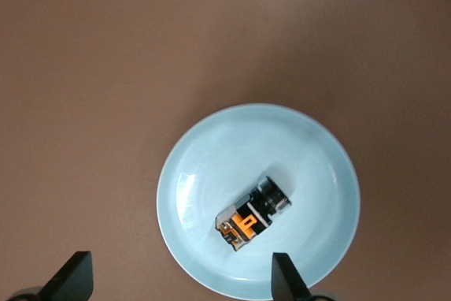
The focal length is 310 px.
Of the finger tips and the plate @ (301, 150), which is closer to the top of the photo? The plate @ (301, 150).
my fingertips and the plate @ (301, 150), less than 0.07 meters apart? Nope.
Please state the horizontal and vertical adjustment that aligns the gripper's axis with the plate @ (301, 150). Right by 0.103 meters, then up by 0.054 meters.
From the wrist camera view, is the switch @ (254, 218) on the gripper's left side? Nope.
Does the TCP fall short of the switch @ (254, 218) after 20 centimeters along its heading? Nope.
